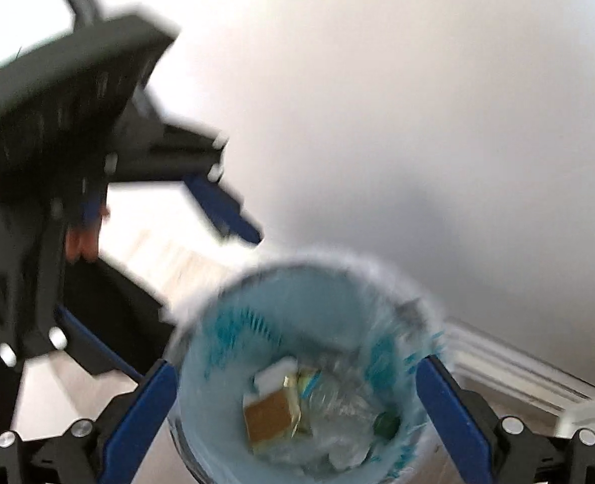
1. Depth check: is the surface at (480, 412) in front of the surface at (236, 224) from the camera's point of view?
yes
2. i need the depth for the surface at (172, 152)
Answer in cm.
The camera is separated from the surface at (172, 152) by 16.7 centimetres.
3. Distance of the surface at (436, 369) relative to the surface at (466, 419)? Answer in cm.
As the crow flies, the surface at (466, 419) to the surface at (436, 369) is 2.6 centimetres.
